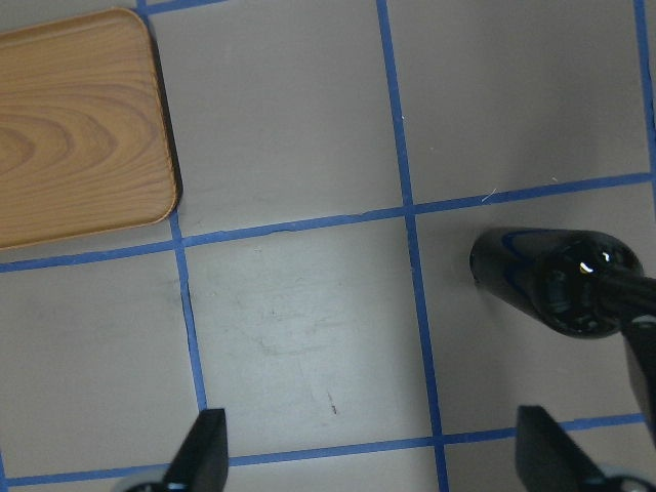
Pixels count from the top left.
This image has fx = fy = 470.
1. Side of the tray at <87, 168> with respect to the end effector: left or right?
left
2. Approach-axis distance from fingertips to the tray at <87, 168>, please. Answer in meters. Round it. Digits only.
0.35
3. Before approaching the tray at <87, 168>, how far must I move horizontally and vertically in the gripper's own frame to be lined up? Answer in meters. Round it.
0.27 left; 0.10 up
